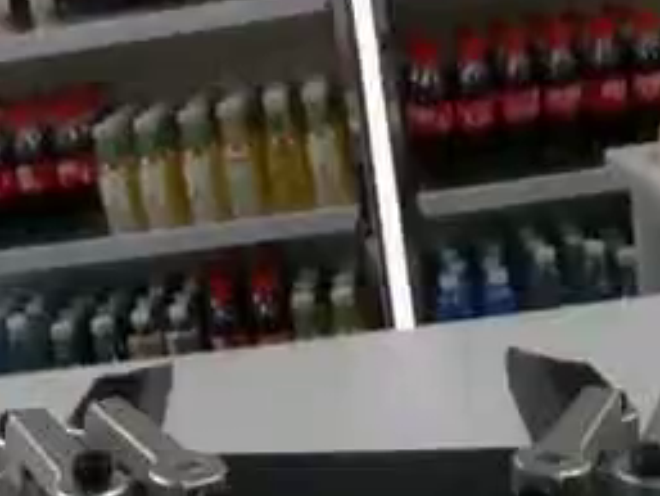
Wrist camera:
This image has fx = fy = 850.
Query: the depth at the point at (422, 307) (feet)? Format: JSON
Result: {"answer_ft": 4.5}
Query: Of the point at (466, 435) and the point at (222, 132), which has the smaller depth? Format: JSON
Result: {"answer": "point at (466, 435)"}
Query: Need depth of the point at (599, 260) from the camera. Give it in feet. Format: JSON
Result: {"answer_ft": 4.6}
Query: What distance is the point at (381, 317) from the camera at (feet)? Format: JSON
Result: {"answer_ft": 4.5}
